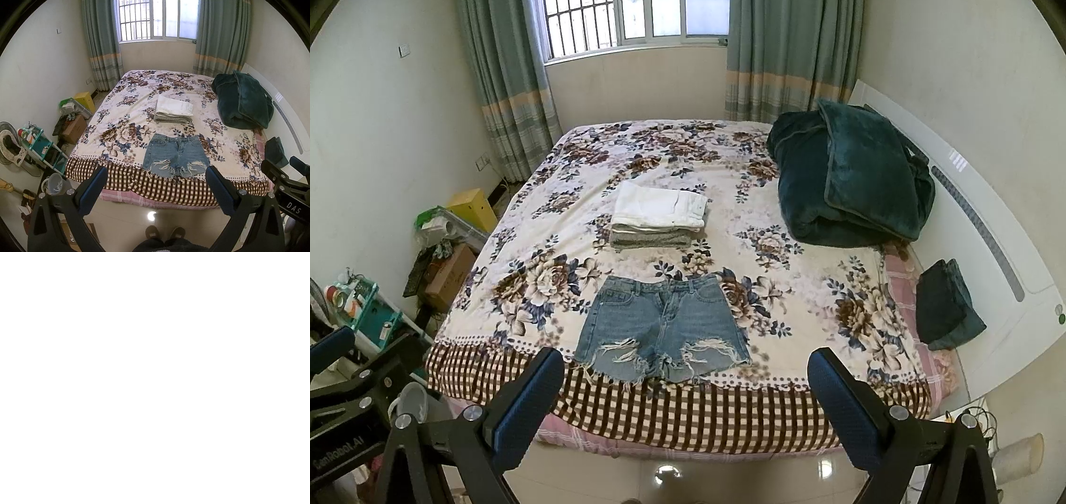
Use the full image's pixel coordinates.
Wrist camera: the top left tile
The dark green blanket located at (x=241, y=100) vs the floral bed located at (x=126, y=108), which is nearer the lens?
the dark green blanket
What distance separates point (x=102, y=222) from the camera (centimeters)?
about 82.4 cm
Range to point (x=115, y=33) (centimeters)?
about 138.2 cm
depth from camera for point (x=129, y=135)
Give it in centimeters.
about 92.2 cm
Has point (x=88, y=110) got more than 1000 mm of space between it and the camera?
yes
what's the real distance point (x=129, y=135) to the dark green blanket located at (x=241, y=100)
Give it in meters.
about 1.041 m
